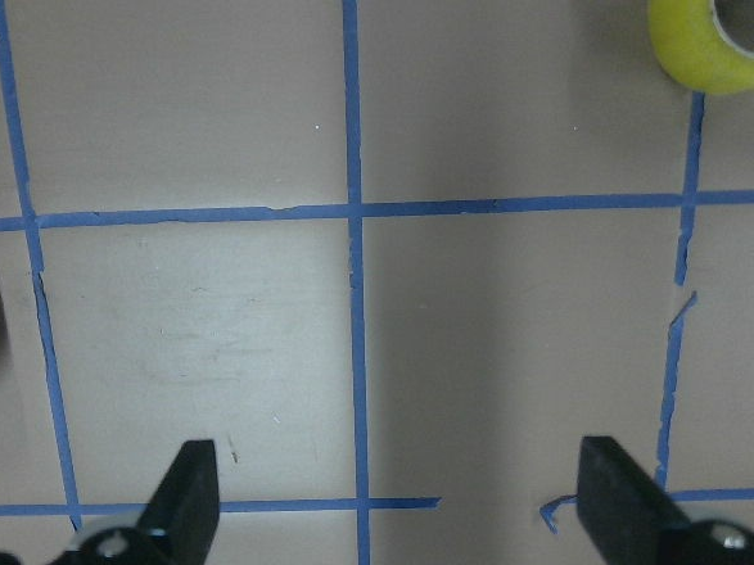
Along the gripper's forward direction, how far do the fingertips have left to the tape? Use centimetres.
24 centimetres forward.
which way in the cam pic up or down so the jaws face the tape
Should be up.
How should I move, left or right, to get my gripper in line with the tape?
Right, no doubt.
